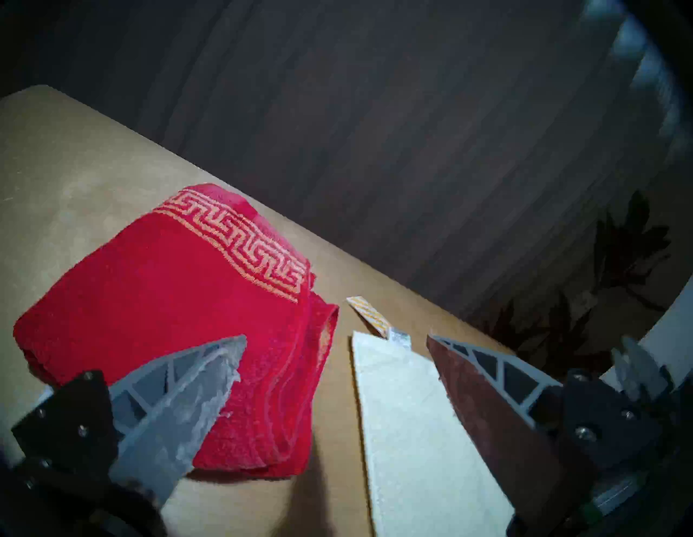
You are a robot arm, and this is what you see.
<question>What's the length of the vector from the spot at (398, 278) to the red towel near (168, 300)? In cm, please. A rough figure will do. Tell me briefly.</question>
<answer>It comes to 109 cm.</answer>
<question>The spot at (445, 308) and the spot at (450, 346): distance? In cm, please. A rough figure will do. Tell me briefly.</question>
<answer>Approximately 129 cm.</answer>
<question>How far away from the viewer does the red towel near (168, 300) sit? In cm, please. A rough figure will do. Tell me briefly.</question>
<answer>About 14 cm.</answer>
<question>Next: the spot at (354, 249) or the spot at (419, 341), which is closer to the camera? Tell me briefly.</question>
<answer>I'd say the spot at (419, 341).</answer>
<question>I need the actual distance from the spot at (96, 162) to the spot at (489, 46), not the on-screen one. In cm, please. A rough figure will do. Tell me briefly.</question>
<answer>Roughly 106 cm in a straight line.</answer>
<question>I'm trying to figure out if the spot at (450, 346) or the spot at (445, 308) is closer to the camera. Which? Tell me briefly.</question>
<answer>Going with the spot at (450, 346).</answer>
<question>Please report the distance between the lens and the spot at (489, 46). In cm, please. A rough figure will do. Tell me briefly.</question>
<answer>That's 70 cm.</answer>
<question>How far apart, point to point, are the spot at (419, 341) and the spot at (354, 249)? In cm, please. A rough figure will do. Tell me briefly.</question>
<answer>roughly 71 cm</answer>
